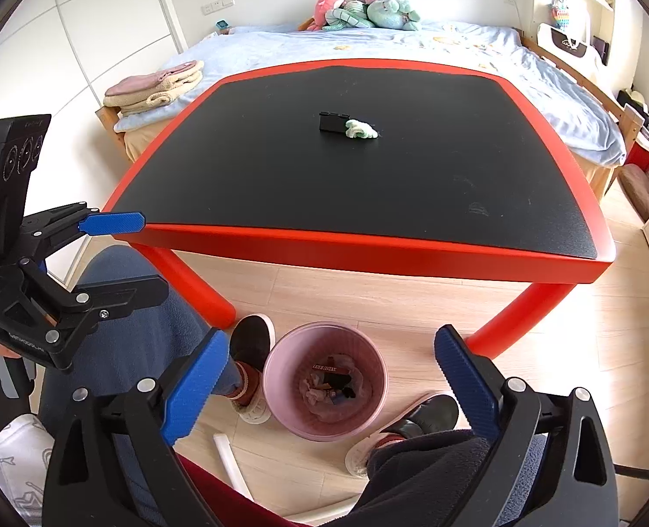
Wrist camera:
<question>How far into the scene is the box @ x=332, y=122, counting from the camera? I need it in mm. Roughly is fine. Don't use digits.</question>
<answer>Three hundred one millimetres</answer>
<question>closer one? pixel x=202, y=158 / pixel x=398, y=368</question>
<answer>Pixel x=202, y=158</answer>
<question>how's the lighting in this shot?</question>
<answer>bright and clear</answer>
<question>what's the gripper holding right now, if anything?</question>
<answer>nothing</answer>
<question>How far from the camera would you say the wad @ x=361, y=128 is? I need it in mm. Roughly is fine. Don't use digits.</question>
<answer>Two hundred eighty-one millimetres</answer>
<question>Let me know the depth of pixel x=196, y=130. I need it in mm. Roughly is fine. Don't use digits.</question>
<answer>Three hundred eighty-eight millimetres</answer>
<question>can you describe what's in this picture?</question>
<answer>a gripper with blue-padded fingers faces a black-topped table with red edges that has a small black object and a pale crumpled wad on it, with a pink trash bin on the floor between someone's feet and a bed behind.</answer>
